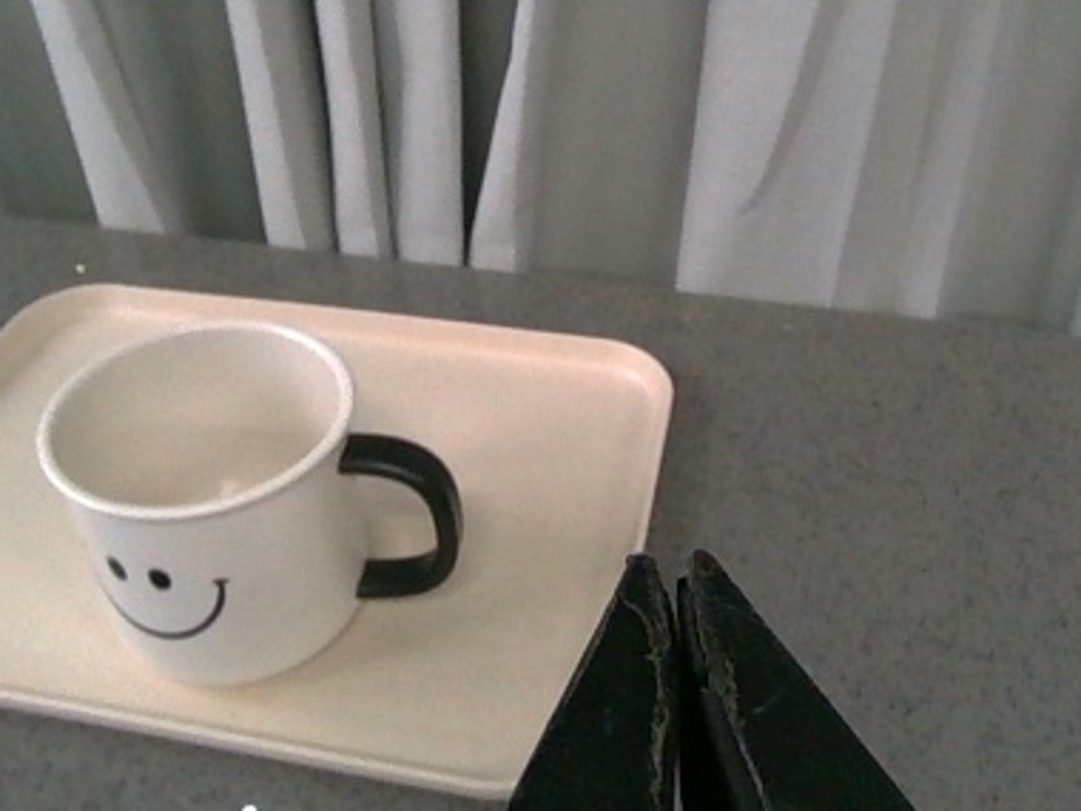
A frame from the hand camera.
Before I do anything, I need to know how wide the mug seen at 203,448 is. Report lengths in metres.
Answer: About 0.084 metres
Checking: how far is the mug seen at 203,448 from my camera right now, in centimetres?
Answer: About 39.8 centimetres
